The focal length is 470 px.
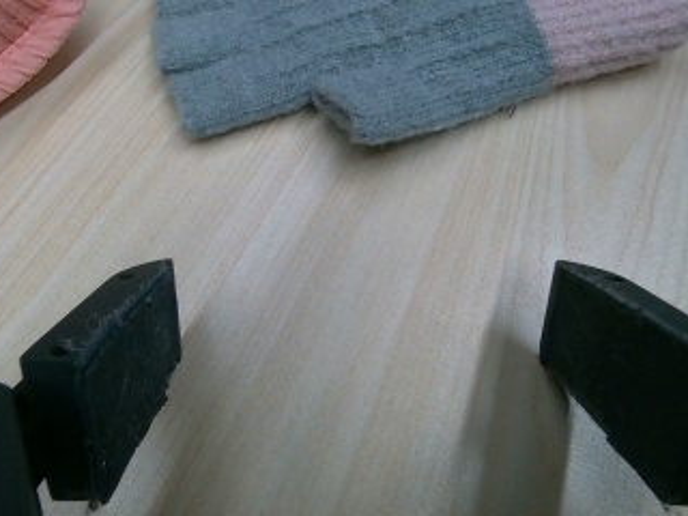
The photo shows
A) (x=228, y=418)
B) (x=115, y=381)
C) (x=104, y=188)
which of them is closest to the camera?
(x=115, y=381)

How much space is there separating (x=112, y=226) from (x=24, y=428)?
0.222ft

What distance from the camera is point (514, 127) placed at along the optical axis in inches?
5.42

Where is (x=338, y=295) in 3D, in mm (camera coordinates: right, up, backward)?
(-1, -9, -110)

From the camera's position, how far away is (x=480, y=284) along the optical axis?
0.11 m

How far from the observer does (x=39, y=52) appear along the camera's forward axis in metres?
0.13

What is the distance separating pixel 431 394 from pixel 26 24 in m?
0.15

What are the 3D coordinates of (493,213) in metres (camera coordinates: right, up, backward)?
(0.038, 0.011, -0.123)

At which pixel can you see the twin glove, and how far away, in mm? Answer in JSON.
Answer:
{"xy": [381, 54], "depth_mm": 135}

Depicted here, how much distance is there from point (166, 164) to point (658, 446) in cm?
12.2

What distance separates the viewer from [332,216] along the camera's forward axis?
0.12 meters

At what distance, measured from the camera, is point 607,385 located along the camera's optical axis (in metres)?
0.08

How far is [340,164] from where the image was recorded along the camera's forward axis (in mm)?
128

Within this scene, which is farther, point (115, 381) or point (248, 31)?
point (248, 31)

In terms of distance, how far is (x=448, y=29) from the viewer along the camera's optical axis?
0.14m

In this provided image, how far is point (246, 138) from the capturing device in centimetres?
13.1

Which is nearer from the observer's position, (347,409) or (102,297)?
(102,297)

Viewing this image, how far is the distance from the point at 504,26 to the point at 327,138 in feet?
0.20
